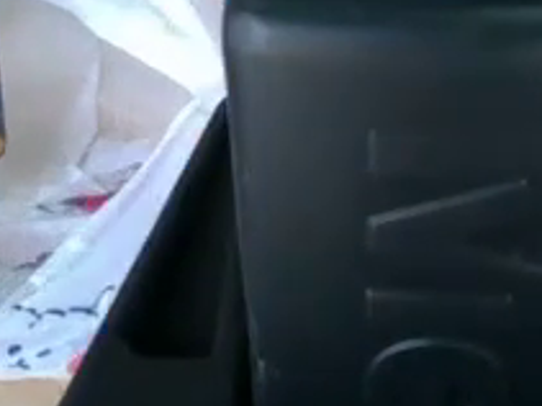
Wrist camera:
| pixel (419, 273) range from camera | 2.5 in |
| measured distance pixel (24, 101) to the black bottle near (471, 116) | 20.3 in |
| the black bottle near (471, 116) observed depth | 2.2 in |
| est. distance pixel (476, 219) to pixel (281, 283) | 0.6 in |
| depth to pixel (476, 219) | 2.3 in |
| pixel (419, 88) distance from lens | 2.1 in |
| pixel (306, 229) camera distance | 2.4 in |
